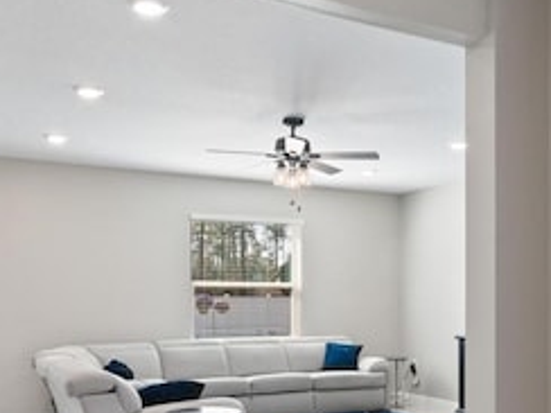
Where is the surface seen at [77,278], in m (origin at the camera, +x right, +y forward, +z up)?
(-1.98, 7.68, -0.77)

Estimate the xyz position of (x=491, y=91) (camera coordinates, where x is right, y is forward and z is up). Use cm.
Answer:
(86, 289, 45)

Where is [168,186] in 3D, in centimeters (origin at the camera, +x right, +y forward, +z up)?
(-113, 819, 18)

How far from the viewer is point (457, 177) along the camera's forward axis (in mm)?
8088

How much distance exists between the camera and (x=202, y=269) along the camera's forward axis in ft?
27.5

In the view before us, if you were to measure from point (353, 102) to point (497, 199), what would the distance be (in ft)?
8.61

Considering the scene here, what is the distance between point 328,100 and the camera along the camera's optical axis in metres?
5.28

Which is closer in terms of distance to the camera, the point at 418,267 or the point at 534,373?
the point at 534,373

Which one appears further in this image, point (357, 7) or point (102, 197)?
point (102, 197)

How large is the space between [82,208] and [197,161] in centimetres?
132

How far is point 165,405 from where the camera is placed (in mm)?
4812

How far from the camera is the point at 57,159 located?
758 cm

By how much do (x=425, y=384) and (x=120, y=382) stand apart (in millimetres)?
5034

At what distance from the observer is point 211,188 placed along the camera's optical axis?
839cm

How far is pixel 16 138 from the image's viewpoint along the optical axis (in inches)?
264

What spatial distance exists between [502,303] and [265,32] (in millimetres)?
2048

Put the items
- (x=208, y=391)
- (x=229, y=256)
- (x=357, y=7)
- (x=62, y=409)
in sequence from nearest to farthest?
(x=357, y=7) → (x=62, y=409) → (x=208, y=391) → (x=229, y=256)

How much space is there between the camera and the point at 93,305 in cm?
769

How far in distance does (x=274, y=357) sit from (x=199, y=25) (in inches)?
187

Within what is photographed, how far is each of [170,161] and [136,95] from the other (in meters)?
2.25

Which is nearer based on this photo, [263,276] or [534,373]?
[534,373]

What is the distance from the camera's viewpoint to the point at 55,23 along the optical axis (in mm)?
4045

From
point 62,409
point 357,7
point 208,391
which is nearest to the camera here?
point 357,7
